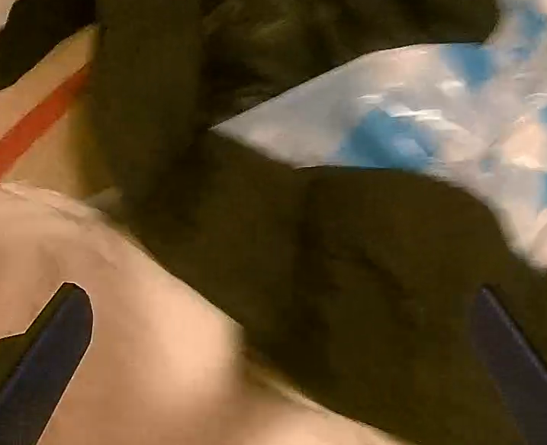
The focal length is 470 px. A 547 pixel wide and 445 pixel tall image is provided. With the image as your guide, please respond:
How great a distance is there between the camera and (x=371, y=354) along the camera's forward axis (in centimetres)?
23.4

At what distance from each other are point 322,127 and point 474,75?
13.3 cm

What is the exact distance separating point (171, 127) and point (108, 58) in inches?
2.13

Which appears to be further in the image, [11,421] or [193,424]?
[193,424]

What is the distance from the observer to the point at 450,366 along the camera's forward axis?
24.0cm

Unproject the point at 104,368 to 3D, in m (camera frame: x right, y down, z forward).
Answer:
(-0.062, 0.055, 0.161)

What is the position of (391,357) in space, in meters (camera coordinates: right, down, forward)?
(0.061, 0.072, 0.235)

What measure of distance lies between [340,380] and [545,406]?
0.520 feet

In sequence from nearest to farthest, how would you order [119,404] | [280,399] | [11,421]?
[11,421], [119,404], [280,399]

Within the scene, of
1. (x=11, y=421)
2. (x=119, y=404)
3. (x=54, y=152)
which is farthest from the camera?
(x=54, y=152)

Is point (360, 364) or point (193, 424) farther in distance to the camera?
point (360, 364)

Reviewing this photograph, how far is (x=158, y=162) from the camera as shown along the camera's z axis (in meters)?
0.25

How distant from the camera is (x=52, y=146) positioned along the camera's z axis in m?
0.28

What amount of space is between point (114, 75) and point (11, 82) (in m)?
0.11

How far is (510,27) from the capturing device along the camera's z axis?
0.34 metres

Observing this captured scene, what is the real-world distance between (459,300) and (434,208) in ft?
0.21

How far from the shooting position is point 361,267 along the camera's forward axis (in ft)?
0.85

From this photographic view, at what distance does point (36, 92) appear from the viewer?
0.29 meters

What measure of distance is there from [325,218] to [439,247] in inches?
2.86

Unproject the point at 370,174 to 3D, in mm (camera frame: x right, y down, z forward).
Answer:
(63, -31, 299)

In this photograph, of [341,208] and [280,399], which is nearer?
[280,399]

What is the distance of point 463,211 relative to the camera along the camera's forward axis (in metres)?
0.30

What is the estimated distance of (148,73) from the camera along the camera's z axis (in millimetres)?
243
